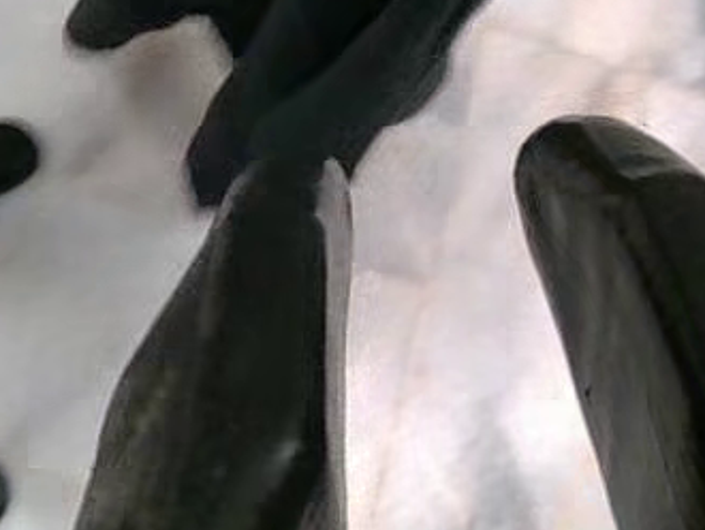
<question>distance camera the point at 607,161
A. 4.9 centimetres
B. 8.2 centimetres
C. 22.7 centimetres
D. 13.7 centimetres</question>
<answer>B</answer>
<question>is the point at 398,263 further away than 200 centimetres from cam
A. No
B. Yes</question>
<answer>A</answer>
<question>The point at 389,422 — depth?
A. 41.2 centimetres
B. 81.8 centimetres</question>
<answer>B</answer>
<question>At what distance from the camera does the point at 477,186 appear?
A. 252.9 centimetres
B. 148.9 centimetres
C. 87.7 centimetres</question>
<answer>C</answer>
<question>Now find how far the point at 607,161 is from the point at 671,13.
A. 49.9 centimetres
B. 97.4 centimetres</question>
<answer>B</answer>
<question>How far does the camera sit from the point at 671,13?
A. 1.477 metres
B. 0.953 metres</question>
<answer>B</answer>
